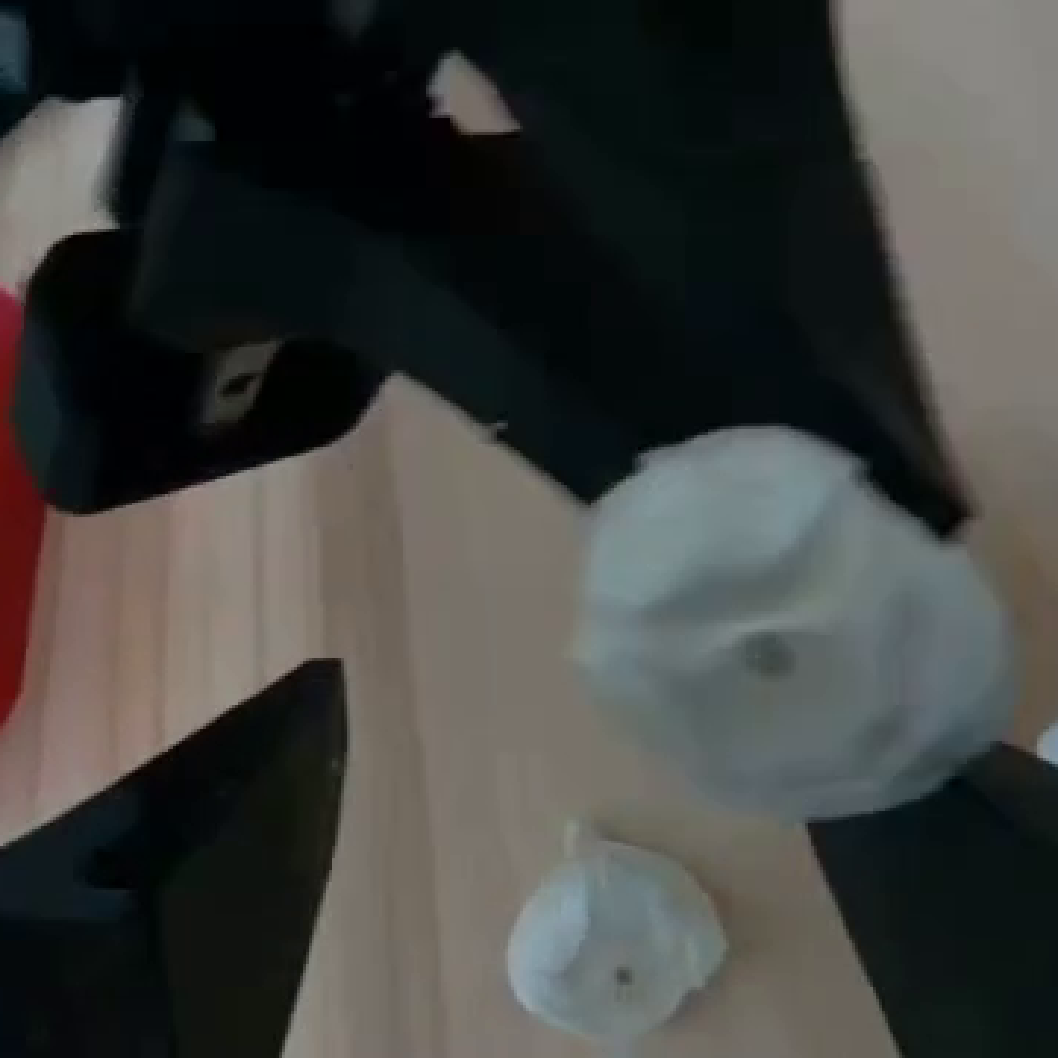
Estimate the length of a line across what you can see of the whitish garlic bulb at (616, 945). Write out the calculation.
Real size ≈ 3.2 cm
Edges: (533, 896), (693, 991)
Apparent size = √((693 - 533)² + (991 - 896)²) = 186 px
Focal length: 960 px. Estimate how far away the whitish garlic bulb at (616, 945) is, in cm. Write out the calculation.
Distance = focal length × real size / apparent size = 960 × 3.2 / 186 = 16.5 cm
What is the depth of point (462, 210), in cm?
9.5
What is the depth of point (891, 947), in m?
0.09
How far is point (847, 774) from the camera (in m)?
0.07
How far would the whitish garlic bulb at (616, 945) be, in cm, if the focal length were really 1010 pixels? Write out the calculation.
Distance = focal length × real size / apparent size = 1010 × 3.2 / 186 = 17.4 cm
